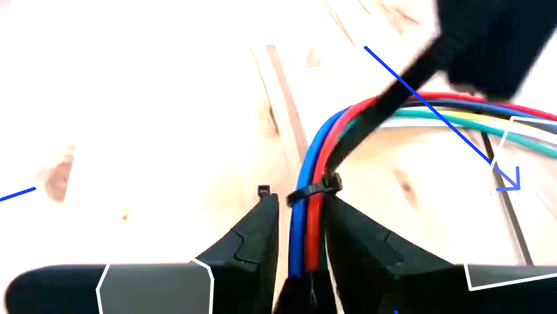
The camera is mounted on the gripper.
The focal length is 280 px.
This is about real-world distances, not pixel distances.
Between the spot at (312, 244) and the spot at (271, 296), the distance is twenty-one millimetres.
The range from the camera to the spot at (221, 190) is one hundred fifty-three millimetres.
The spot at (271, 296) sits eighty-one millimetres from the camera.
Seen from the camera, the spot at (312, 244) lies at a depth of ninety-two millimetres.
